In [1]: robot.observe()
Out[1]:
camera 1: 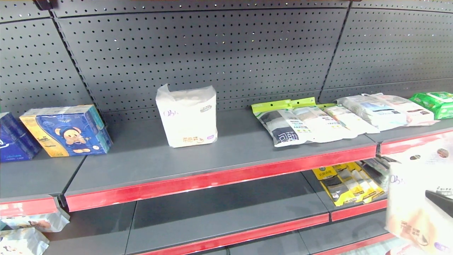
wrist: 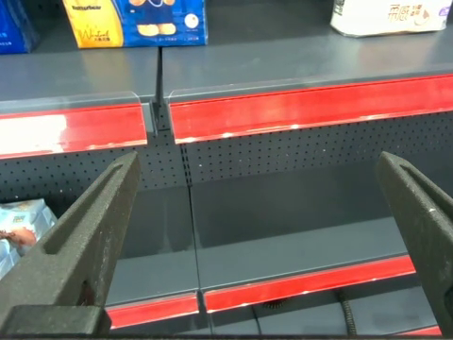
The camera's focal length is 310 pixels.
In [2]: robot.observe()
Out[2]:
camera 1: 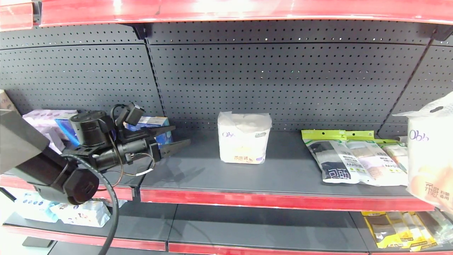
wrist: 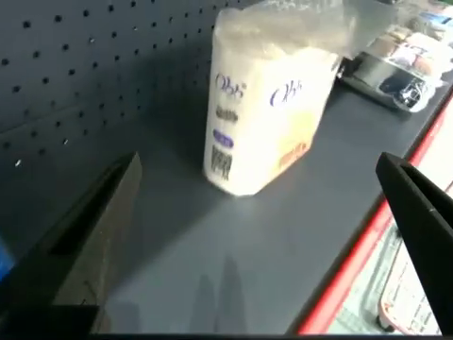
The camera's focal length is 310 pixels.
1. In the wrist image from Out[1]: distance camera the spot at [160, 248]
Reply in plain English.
The distance from the camera to the spot at [160, 248] is 65.5 centimeters.
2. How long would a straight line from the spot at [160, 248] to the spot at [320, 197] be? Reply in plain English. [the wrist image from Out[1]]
The segment joining the spot at [160, 248] and the spot at [320, 197] has a length of 39.2 centimeters.
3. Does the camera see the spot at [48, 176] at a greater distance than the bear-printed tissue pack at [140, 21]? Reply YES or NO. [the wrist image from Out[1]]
YES
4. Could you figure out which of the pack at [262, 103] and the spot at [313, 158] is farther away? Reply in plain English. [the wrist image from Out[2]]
Between the pack at [262, 103] and the spot at [313, 158], the one lying at greater depth is the spot at [313, 158].
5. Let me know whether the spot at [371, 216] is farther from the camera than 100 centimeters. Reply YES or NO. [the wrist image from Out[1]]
NO
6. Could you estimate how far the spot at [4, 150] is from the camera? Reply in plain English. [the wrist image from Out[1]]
Measured from the camera, the spot at [4, 150] is 29.0 centimeters away.
